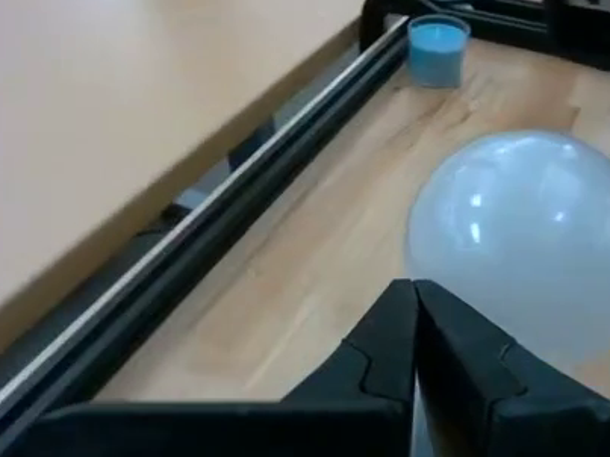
Is pixel (74, 67) farther from the camera than pixel (559, 121), or is it the other way around?
Answer:
pixel (74, 67)
Is pixel (223, 43) farther from the camera than pixel (474, 108), or is it the other way around?
Answer:
pixel (223, 43)
Is pixel (441, 326) farther from the camera than pixel (11, 198), or is it the other way around?
Answer:
pixel (11, 198)
camera to pixel (601, 191) distance pls
Answer in centimetres. Number only.
Answer:
10.6
